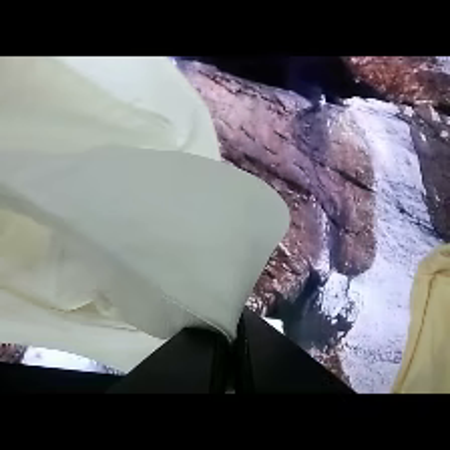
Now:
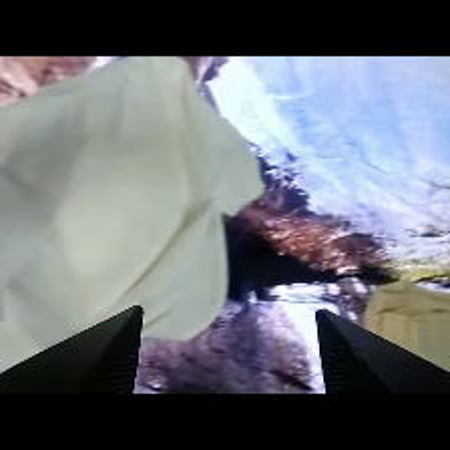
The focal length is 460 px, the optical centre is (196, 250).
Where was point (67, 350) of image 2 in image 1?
on the gripper
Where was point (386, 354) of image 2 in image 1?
on the gripper
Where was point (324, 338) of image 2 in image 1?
on the gripper
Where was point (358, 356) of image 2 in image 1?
on the gripper
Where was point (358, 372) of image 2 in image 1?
on the gripper
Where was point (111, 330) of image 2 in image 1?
on the gripper
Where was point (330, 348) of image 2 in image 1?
on the gripper
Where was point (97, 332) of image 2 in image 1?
on the gripper
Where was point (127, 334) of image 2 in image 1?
on the gripper
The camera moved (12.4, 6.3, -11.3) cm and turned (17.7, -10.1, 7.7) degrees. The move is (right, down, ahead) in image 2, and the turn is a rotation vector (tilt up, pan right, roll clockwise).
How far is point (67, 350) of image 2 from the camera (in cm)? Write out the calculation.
Match in image 1: it moves with the camera, so can't triangulate
Depth by eye ≈ 12.2 cm
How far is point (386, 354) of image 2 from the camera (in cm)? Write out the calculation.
Match in image 1: it moves with the camera, so can't triangulate
Depth by eye ≈ 12.2 cm
